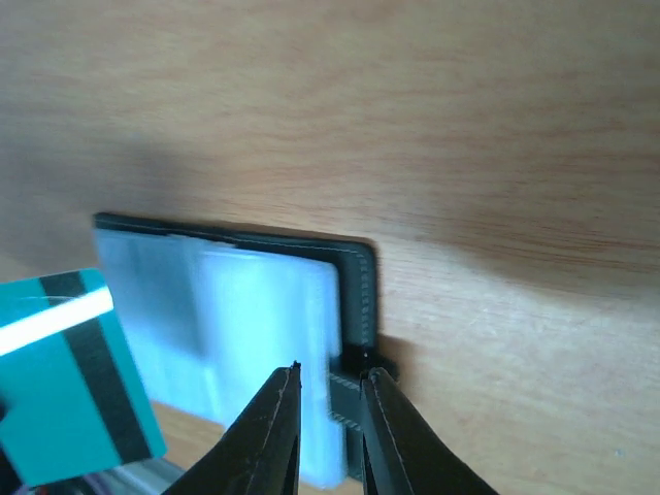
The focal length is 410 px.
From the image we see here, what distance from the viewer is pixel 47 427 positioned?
146 millimetres

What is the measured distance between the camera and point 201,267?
0.167 meters

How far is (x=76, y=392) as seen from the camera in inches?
5.66

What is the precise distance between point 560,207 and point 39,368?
171 mm

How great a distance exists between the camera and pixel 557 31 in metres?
0.092

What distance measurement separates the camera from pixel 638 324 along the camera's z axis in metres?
0.102

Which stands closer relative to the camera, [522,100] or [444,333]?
[522,100]

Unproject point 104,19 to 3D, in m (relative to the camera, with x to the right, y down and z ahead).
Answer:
(-0.091, -0.092, 0.163)

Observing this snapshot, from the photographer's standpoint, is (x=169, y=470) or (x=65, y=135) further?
(x=169, y=470)

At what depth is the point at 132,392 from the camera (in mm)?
150

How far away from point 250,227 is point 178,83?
6.1 cm

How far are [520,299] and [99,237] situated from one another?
7.30 inches

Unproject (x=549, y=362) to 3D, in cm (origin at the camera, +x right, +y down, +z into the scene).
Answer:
(6.4, 3.4, 11.6)

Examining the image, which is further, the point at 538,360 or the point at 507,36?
the point at 538,360

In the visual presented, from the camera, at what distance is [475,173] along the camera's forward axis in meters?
0.111

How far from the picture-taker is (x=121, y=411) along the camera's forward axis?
150 millimetres

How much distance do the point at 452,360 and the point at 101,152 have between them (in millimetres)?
179

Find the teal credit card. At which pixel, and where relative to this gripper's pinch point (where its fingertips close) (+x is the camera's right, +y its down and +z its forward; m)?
[71,397], offset (-0.092, 0.021, 0.048)
